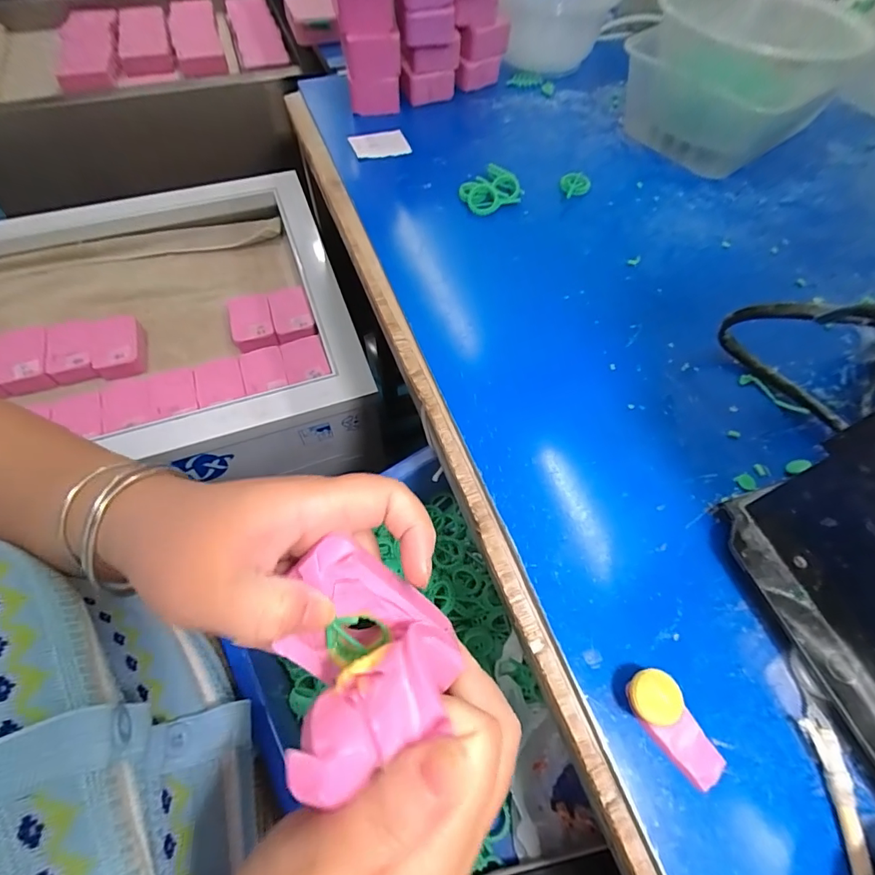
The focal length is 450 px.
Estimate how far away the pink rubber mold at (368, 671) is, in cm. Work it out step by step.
Edges: (336, 534), (336, 808)
Actual span ≈ 9.8 cm
Apparent span = 808 - 534 = 274 px
Depth = focal length · actual span / apparent span = 450 · 9.8 / 274 = 16.1 cm
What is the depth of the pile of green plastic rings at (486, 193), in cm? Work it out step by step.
Edges: (468, 210), (515, 176)
Actual span ≈ 4.7 cm
Apparent span = √((515 - 468)² + (210 - 176)²) = 58 px
Depth = focal length · actual span / apparent span = 450 · 4.7 / 58 = 36.5 cm
